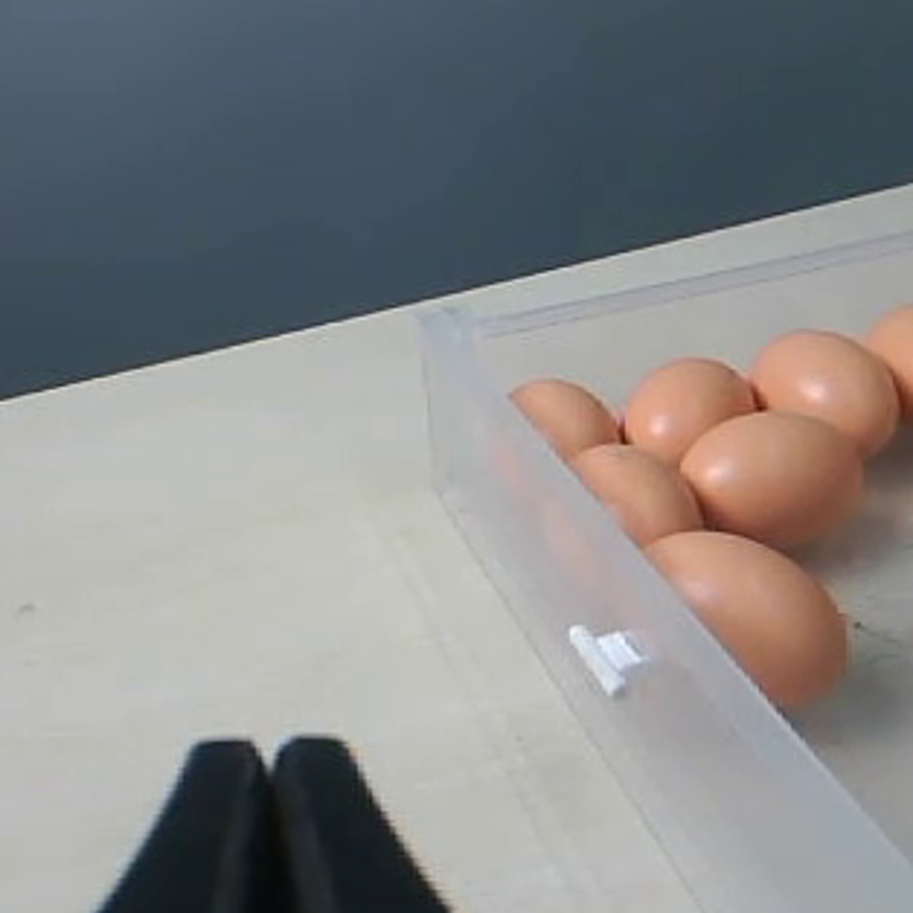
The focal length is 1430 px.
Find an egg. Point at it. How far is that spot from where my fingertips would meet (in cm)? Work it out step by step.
Where the fingertips would meet: pixel (270, 849), depth: about 12.0 cm
Egg: pixel (769, 612), depth: about 35.5 cm
Ahead = object depth - fingertip depth = 35.5 - 12.0 = 23.5 cm
Right of the fingertips: about 12.6 cm
Down from the fingertips: about 0.4 cm
Distance = sqrt(ahead^2 + right^2 + down^2) = sqrt(23.5^2 + 12.6^2 + 0.4^2) = 26.7 cm
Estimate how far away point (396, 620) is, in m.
0.45
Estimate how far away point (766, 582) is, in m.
0.36
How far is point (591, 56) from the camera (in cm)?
103.1
